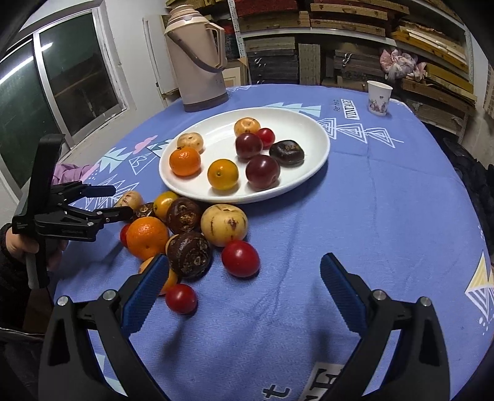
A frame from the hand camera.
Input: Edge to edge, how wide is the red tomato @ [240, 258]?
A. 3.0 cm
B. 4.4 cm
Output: A
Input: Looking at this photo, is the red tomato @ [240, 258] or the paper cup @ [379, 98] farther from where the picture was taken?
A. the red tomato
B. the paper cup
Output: B
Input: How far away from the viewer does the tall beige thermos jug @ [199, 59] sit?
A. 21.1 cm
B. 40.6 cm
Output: B
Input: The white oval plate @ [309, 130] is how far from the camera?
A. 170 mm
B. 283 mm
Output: B
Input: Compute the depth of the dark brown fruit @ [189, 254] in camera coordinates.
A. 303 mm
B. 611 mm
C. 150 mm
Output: C
